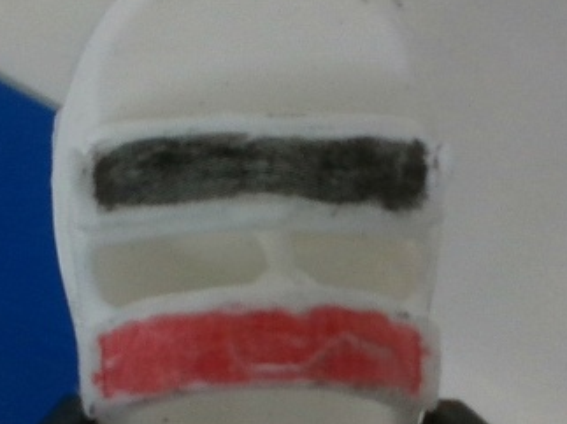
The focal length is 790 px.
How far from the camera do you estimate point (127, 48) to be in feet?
0.318

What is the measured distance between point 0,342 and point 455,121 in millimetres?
132

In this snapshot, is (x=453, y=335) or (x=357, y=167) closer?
(x=357, y=167)

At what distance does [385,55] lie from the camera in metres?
0.212

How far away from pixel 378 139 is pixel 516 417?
0.161 meters

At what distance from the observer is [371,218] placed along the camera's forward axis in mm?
96

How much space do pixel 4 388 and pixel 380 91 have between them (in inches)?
4.79

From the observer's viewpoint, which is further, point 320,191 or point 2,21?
point 2,21

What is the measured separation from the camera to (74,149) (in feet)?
0.304

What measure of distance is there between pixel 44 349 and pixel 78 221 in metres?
0.116

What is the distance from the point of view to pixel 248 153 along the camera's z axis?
0.301 feet

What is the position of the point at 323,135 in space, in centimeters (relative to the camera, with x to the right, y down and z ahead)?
(0.5, -0.9, 9.3)

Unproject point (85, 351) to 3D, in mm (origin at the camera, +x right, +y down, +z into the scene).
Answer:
(-25, 17, 97)

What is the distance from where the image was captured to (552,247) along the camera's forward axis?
8.99 inches

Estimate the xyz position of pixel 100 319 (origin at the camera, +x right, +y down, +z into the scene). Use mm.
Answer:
(-22, 13, 94)

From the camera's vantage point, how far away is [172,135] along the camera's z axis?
0.300 feet

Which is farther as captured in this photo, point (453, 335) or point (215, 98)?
point (453, 335)

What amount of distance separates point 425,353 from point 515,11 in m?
0.093

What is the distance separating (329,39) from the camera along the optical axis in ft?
0.329

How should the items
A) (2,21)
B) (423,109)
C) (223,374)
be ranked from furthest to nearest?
(423,109) → (2,21) → (223,374)

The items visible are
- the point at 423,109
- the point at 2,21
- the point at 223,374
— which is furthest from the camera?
the point at 423,109

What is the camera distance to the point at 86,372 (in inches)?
3.80
